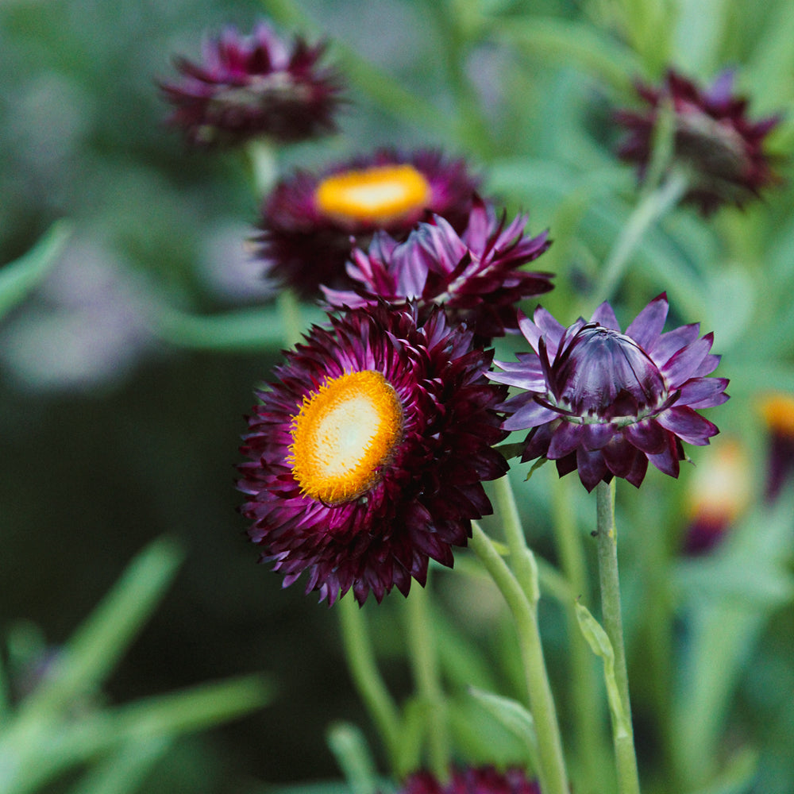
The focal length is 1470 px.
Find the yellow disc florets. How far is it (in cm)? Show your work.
Pixel: (344, 435)
Endpoints: (311, 495), (379, 373)
Size in pixels = sqrt((379 - 311)^2 + (495 - 373)^2) = 140 px
Real size ≈ 2.1 cm
Depth = focal length * real size / size in pixels = 1470 * 2.1 / 140 = 22.1 cm
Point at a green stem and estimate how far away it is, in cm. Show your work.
Pixel: (428, 680)
Endpoints: (414, 587), (444, 779)
Size in pixels = sqrt((444 - 414)^2 + (779 - 587)^2) = 194 px
Real size ≈ 4.3 cm
Depth = focal length * real size / size in pixels = 1470 * 4.3 / 194 = 32.6 cm
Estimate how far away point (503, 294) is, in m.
0.24
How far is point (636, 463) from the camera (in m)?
0.20
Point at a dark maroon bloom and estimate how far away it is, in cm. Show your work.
Pixel: (371, 452)
Endpoints: (307, 590), (441, 311)
Size in pixels = sqrt((441 - 307)^2 + (590 - 311)^2) = 310 px
Real size ≈ 4.6 cm
Depth = focal length * real size / size in pixels = 1470 * 4.6 / 310 = 21.8 cm
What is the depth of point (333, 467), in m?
0.23
